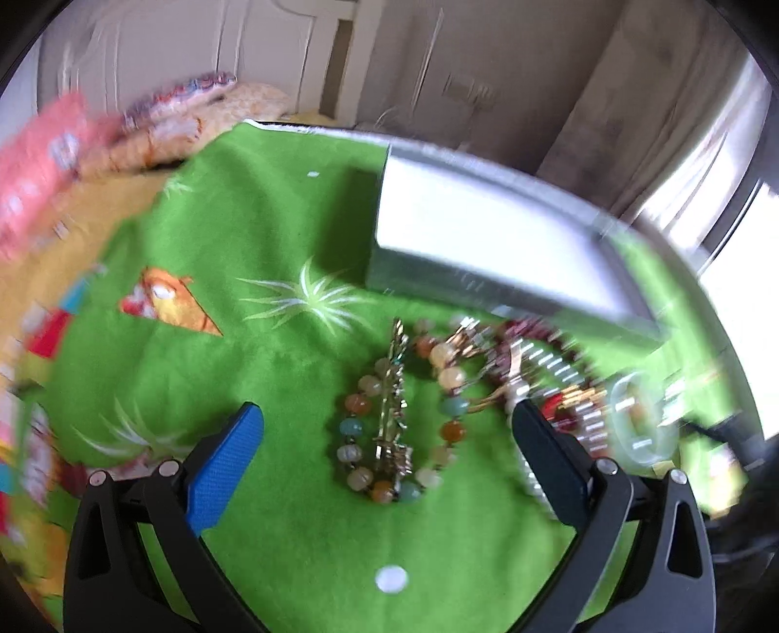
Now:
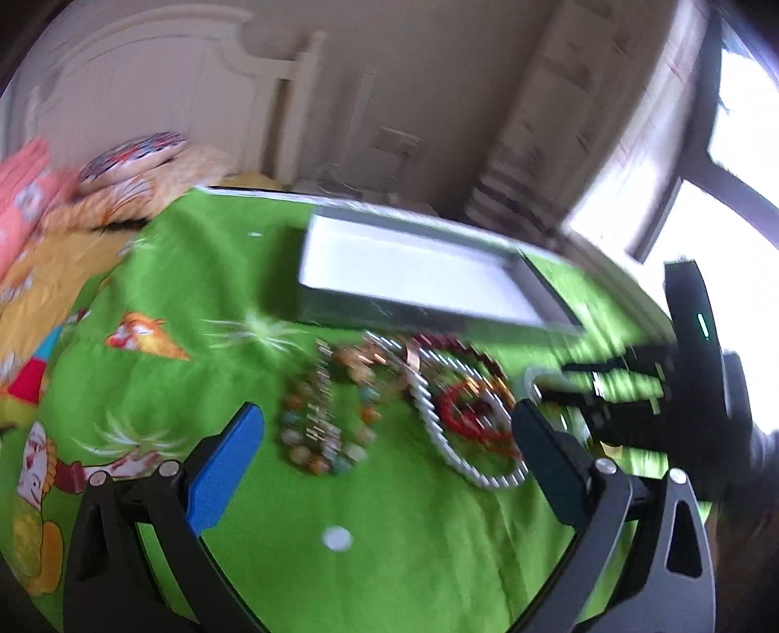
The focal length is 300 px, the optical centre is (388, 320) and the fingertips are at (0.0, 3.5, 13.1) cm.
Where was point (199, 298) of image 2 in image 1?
[239, 250]
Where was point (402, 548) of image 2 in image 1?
[462, 589]
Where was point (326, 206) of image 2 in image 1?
[396, 148]
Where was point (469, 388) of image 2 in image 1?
[569, 400]
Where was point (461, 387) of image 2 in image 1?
[560, 396]
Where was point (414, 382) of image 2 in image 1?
[508, 385]
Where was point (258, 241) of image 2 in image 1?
[317, 182]
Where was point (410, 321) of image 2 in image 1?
[499, 301]
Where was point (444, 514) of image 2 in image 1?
[513, 552]
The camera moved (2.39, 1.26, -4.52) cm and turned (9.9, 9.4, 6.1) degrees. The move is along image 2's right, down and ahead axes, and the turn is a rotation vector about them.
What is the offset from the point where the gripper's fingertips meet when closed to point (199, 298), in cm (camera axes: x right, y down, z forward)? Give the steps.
Same point in image 1: (239, 250)
Lens distortion: too large to triangulate
Depth ~ 19.7 cm
Right of the camera ~ -14.5 cm
Down from the camera ~ -1.7 cm
Offset = (right, down, depth) - fingertips = (-14.5, -1.7, 19.7) - (0.0, 3.5, 13.1) = (-14.5, -5.2, 6.6) cm
If I closed now, would that point be between the fingertips? no
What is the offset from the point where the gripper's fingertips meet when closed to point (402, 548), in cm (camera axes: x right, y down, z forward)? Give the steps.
Same point in image 1: (462, 589)
Lens distortion: too large to triangulate
Depth ~ 11.3 cm
Right of the camera ~ 0.7 cm
Down from the camera ~ 10.9 cm
Offset = (right, down, depth) - fingertips = (0.7, 10.9, 11.3) - (0.0, 3.5, 13.1) = (0.7, 7.4, -1.8) cm
If I closed now, would that point be between the fingertips? no
